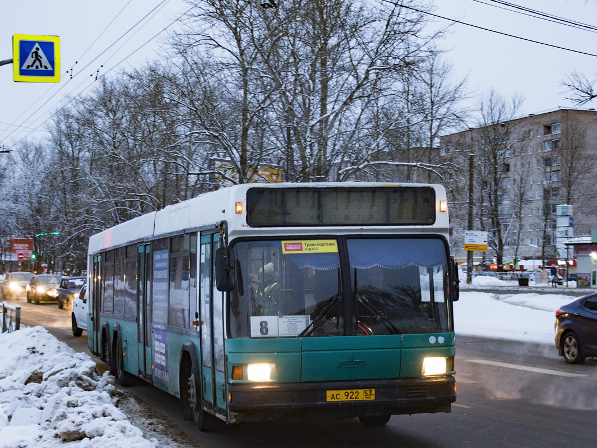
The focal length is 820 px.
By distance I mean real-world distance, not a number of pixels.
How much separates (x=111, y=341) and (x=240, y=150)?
13523 millimetres

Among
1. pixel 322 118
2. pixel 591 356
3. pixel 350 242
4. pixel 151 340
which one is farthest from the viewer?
pixel 322 118

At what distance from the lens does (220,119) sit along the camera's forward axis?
2646 cm

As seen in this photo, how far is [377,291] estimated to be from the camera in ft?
26.7

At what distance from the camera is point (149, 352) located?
453 inches

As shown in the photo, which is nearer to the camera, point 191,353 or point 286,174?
point 191,353

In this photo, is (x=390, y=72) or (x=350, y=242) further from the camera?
(x=390, y=72)

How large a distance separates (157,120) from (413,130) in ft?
29.6

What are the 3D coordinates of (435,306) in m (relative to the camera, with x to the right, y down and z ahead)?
(1.38, 0.84, 8.30)

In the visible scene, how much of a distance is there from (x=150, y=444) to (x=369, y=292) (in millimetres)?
2551

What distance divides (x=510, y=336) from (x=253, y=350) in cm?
1710

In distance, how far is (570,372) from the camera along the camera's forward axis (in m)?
14.7

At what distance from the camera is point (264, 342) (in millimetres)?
7772

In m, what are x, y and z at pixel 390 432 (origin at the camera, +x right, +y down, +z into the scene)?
(1.02, 2.32, 9.12)

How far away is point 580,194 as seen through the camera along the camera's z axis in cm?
7085

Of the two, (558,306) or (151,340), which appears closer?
(151,340)

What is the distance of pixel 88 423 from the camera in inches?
306

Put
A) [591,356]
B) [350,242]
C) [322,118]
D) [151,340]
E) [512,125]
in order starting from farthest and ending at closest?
[512,125] > [322,118] > [591,356] > [151,340] > [350,242]

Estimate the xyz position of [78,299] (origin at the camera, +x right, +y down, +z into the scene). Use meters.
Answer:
(-6.68, 2.30, 24.79)

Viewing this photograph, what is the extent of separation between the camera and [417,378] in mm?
8078

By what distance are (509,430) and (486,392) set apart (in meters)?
3.24

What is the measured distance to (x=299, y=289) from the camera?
312 inches

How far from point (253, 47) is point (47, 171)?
26.5 meters
